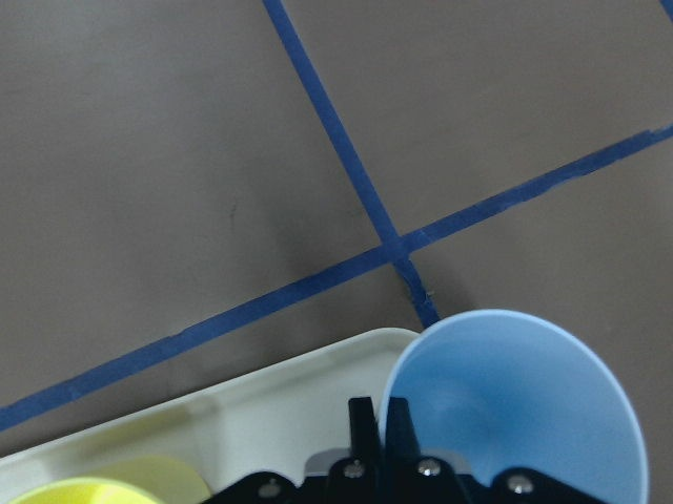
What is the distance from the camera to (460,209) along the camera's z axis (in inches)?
10.57

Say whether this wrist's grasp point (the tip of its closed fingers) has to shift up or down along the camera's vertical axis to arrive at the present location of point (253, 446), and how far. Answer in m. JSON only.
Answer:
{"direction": "down", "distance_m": 0.034}

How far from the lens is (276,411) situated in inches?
9.21

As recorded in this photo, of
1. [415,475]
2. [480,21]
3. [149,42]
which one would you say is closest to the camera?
[415,475]

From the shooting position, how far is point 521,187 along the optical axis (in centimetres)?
27.5

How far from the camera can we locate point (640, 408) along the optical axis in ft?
0.849

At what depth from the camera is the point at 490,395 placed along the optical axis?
0.661 feet

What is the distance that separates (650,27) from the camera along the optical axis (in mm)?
308

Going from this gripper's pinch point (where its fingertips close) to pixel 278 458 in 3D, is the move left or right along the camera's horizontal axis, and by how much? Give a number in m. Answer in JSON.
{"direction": "left", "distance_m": 0.041}

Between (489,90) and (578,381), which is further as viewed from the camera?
(489,90)

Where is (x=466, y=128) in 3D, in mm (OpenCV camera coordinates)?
(72, -72, 278)

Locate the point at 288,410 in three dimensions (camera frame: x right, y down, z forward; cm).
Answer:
(-2.4, 7.5, 23.5)

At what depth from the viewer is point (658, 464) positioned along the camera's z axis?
0.254 m

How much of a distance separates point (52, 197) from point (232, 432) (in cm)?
14.6

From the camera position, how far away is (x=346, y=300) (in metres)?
0.251

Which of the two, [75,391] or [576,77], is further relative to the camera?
[576,77]

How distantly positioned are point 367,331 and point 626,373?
0.468ft

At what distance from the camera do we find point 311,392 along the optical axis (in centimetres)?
23.8

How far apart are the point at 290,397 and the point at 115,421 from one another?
3.17 inches

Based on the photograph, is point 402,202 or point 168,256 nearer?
point 168,256

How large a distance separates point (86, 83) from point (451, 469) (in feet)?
0.840

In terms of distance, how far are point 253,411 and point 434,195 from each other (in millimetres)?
146

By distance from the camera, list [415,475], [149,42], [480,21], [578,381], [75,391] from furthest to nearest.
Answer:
[480,21] > [149,42] > [75,391] > [578,381] > [415,475]

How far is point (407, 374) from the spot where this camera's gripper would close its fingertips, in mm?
45

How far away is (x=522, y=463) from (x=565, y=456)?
2.4 centimetres

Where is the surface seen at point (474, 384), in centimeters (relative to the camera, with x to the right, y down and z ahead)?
(5.7, 5.5, 20.4)

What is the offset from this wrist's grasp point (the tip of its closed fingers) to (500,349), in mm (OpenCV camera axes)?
(47, -22, 21)
